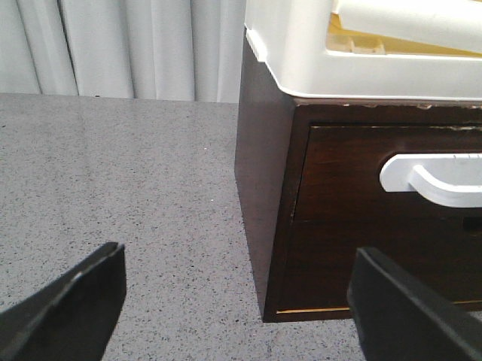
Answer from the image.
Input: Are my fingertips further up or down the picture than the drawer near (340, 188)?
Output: down
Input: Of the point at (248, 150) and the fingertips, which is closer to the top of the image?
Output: the point at (248, 150)
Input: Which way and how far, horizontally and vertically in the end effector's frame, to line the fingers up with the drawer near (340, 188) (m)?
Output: right by 0.074, down by 0.037
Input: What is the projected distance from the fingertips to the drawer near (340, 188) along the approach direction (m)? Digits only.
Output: 0.146
